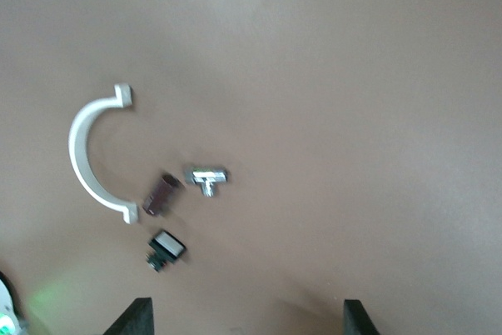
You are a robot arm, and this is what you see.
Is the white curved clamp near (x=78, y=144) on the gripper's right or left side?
left
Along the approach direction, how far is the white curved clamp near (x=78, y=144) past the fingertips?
12.7 in
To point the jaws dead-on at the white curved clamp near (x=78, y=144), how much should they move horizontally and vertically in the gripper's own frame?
10.7 in to the left and 4.3 in up
